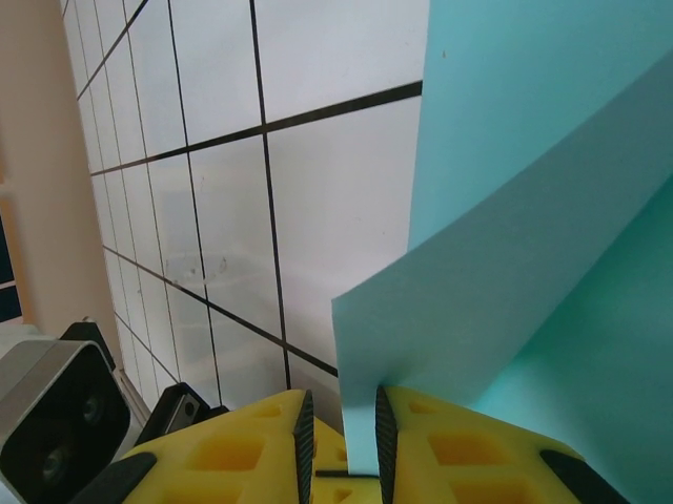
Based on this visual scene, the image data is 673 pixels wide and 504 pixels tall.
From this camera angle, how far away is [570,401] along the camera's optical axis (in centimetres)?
9.4

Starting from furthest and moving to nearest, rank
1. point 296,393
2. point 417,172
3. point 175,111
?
point 175,111, point 417,172, point 296,393

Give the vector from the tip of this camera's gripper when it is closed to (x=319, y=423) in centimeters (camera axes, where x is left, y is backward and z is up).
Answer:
(0.9, -6.5, -3.0)

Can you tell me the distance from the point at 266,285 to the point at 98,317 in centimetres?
54.5

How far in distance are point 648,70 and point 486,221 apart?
3.6 cm

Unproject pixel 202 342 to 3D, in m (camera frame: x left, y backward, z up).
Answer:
(0.098, -0.304, -0.063)

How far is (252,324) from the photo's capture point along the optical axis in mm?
226

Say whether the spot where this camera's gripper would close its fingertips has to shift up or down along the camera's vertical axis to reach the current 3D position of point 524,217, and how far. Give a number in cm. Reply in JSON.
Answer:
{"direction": "up", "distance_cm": 4.1}

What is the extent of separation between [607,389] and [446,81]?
3.17 inches

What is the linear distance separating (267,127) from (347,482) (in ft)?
0.461

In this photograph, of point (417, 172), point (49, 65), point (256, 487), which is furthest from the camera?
point (49, 65)

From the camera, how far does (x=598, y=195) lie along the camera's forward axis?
0.070 metres

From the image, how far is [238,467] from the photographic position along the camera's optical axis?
2.81 inches

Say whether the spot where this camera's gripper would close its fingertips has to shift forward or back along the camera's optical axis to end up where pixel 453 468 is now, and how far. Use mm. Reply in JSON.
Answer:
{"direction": "back", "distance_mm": 34}

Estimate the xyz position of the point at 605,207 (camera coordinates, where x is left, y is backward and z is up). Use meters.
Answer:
(-0.047, -0.072, 0.009)

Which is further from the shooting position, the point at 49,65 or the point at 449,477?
the point at 49,65

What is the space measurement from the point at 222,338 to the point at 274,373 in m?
0.068

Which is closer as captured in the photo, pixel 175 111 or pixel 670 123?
pixel 670 123

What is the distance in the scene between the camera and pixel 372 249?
138 mm

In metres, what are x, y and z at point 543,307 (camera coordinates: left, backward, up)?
(-0.043, -0.086, -0.011)

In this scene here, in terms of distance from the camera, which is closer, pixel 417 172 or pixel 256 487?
pixel 256 487

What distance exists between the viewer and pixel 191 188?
0.872 ft

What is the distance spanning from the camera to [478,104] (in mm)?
99

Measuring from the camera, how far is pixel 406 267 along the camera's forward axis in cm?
7.3

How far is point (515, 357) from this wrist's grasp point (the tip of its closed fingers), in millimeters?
44

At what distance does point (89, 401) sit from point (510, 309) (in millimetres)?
129

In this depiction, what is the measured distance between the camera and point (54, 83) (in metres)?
0.566
